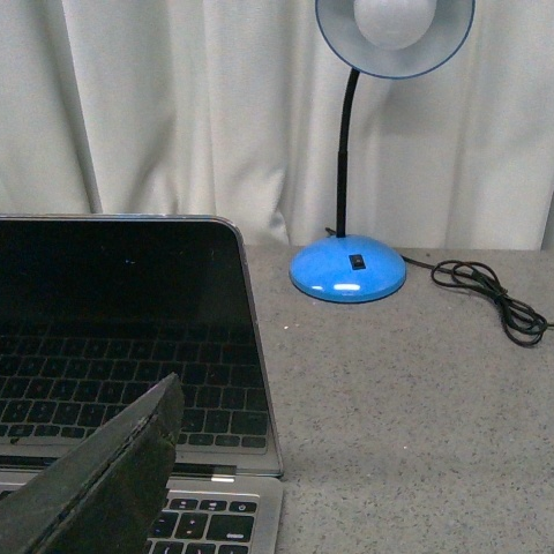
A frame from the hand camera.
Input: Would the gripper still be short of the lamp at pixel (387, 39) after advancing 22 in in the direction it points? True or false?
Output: false
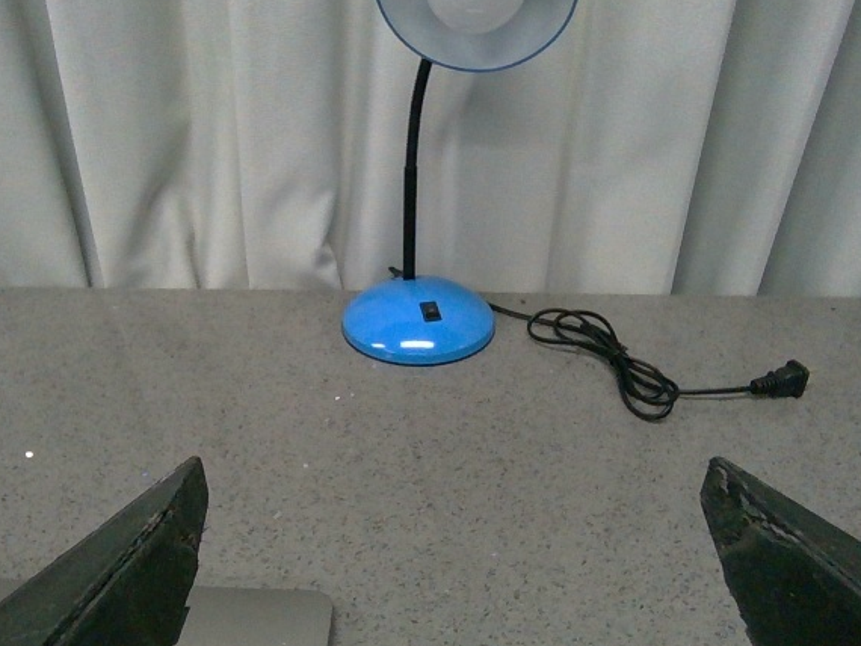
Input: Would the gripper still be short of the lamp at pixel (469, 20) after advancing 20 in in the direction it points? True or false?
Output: false
